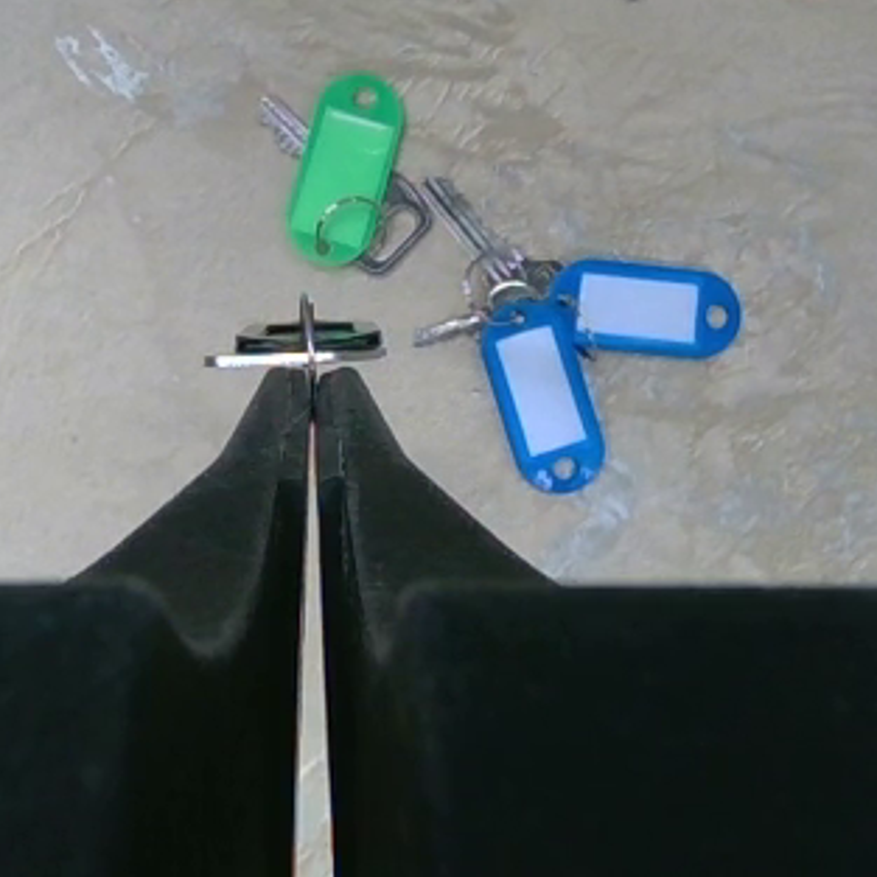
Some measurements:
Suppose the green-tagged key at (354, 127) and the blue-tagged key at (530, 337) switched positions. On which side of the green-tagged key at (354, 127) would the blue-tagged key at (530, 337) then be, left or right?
left
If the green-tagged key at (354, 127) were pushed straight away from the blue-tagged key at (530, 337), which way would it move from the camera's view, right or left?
left
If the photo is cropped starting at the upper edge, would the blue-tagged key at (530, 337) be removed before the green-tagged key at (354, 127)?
no
